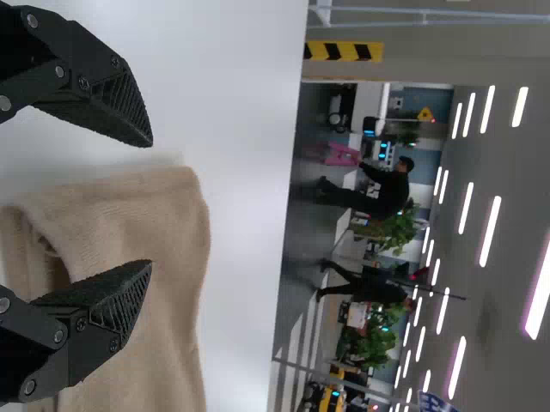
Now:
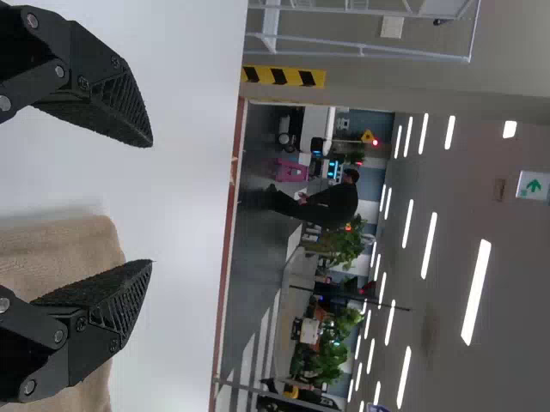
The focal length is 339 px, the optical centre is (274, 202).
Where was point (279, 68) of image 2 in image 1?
[333, 42]
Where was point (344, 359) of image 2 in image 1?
[392, 345]
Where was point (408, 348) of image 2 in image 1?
[463, 338]
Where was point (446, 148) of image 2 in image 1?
[514, 126]
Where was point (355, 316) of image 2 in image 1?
[404, 302]
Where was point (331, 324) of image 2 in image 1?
[379, 309]
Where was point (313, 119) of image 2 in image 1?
[365, 97]
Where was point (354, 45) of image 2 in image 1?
[417, 11]
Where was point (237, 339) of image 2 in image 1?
[285, 319]
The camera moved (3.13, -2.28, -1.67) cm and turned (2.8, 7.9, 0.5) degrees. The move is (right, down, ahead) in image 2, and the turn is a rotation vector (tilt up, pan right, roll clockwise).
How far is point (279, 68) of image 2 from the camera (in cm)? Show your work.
Match in image 1: (333, 42)
Lens distortion: small
With the camera's turn undone = (333, 42) rotated by (-2.8, -7.9, -0.5) degrees = (284, 64)
Shift in x = 284 − 279 = 5 px, too small to triangulate
Depth by eye ≈ 218.2 cm
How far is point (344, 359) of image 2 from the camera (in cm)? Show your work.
Match in image 1: (392, 345)
Lens distortion: small
With the camera's turn undone = (392, 345) rotated by (-2.8, -7.9, -0.5) degrees = (345, 358)
Shift in x = 345 − 344 = 1 px, too small to triangulate
Depth by eye ≈ 1084.0 cm
